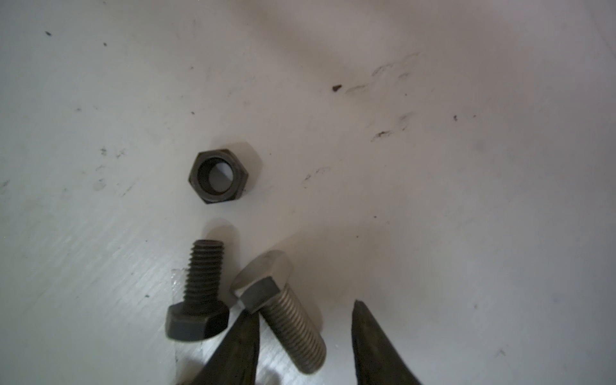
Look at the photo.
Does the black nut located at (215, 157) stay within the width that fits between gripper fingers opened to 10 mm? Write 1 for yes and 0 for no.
0
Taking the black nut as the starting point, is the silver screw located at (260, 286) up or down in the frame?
Down.
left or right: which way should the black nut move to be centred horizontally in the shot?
Right.
